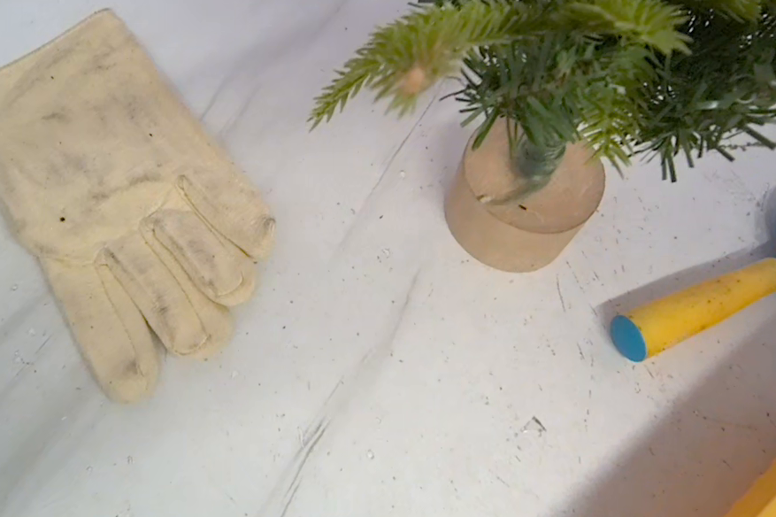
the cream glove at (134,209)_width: 12.8 cm
